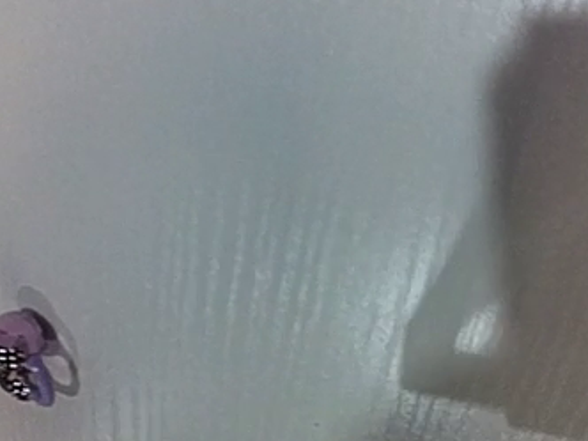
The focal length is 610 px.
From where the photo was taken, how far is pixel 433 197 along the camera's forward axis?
102 mm

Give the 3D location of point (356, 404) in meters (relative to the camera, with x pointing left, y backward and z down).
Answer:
(-0.013, -0.123, 0.039)

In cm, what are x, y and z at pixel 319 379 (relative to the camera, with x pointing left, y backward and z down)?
(-0.5, -12.5, 3.4)

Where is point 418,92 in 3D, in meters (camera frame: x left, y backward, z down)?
(-0.021, -0.098, -0.021)

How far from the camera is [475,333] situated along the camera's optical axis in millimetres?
106

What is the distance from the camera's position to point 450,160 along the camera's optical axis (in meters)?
0.098

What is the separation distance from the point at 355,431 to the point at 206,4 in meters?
0.093

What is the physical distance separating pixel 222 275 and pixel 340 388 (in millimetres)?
35

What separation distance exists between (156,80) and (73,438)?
12.1 centimetres

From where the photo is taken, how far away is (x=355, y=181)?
10.8 cm

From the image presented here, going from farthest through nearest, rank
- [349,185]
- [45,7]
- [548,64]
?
1. [45,7]
2. [349,185]
3. [548,64]

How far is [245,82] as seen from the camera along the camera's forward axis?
112mm

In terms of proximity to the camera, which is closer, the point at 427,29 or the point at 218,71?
the point at 427,29

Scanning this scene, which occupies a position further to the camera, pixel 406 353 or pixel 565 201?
pixel 406 353

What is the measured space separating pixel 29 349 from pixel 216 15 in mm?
104

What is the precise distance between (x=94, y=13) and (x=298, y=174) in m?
0.060

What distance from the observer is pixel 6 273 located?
16.7 cm

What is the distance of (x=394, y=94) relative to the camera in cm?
10.0

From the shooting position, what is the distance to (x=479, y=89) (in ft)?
0.305

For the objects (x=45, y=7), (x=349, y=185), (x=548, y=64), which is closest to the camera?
(x=548, y=64)

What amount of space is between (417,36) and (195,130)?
0.160 feet

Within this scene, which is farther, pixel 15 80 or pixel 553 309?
pixel 15 80

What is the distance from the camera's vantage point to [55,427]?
181mm
